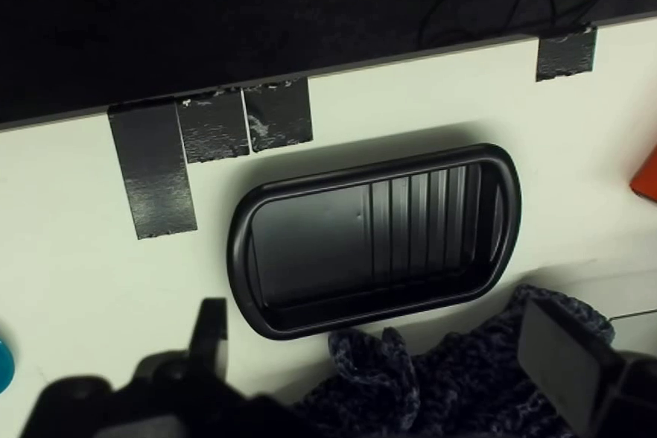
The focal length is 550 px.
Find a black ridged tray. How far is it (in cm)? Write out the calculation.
Position in the image: (308, 238)
Edge pixels: (228, 272), (520, 212)
Apparent size = √((520 - 228)² + (272 - 212)²) = 298 px
True size ≈ 25.9 cm
Distance from the camera = focal length · true size / apparent size = 550 · 25.9 / 298 = 47.8 cm
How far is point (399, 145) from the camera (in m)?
0.454
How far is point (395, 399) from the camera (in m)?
0.493
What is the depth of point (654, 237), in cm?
55.0
